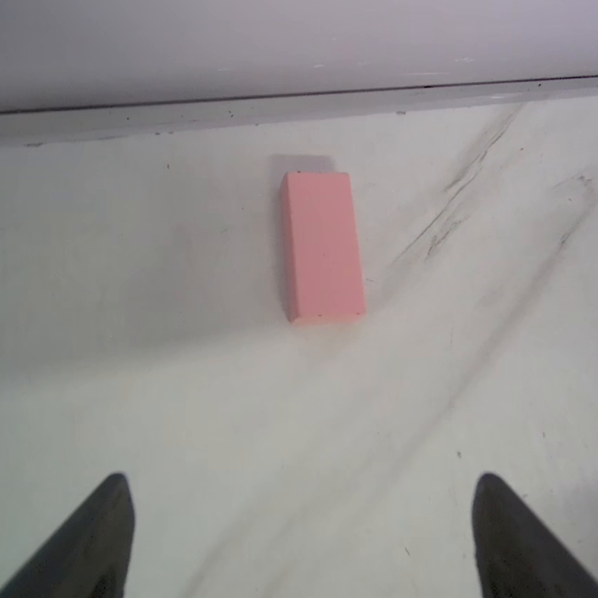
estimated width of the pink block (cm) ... 3.1
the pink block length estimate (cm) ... 6.0
